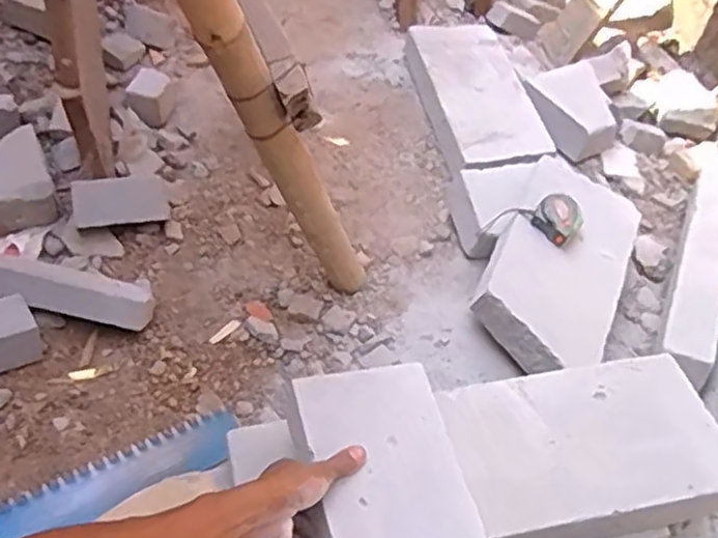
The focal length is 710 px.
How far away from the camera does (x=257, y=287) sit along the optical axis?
1.20 metres

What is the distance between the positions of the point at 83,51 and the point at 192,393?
0.74m

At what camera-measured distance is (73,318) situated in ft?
3.52

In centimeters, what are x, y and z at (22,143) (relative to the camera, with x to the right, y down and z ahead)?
(-58.4, -21.6, 123.1)

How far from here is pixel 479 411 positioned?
2.904ft

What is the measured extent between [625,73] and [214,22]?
137.2cm

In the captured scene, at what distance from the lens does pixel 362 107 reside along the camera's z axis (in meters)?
1.61

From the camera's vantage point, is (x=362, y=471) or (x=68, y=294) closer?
(x=362, y=471)

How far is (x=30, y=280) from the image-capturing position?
1.08 m

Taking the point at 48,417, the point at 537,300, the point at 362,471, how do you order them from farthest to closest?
the point at 537,300 > the point at 48,417 > the point at 362,471

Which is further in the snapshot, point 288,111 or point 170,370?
point 170,370

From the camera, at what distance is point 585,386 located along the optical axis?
0.93 meters

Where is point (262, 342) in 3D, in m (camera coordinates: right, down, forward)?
(-0.152, 0.117, 1.110)

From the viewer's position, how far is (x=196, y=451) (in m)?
0.95

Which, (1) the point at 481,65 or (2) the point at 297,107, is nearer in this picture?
(2) the point at 297,107

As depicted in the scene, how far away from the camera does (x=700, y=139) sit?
70.19 inches

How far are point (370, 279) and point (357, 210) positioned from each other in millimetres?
187

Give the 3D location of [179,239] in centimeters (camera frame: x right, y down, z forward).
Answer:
(-31.2, -4.9, 123.2)

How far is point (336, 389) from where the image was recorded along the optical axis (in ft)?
2.44

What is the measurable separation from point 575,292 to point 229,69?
62.7 cm

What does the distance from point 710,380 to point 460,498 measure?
55.7cm

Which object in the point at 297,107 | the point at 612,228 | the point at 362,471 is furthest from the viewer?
the point at 612,228

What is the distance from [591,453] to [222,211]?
766mm
